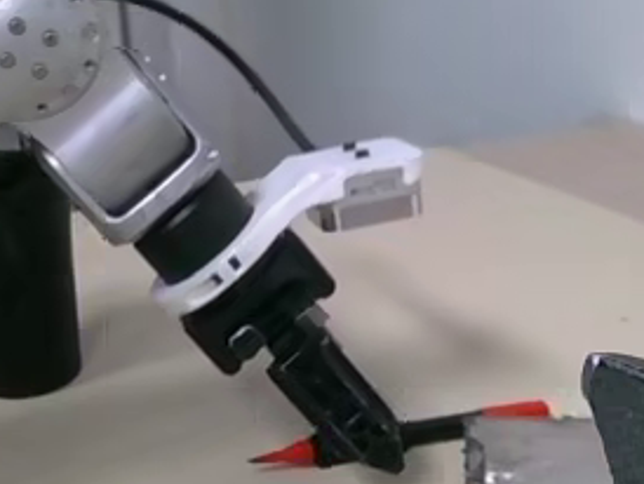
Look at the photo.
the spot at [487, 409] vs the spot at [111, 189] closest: The spot at [111, 189].
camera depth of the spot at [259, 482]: 39.2 cm.
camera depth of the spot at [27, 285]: 44.6 cm.
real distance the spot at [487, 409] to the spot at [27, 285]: 22.7 cm.
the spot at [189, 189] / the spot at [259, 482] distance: 12.9 cm.
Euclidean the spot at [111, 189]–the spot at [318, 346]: 10.9 cm.
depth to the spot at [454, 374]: 47.7 cm.
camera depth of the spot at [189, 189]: 37.7 cm.
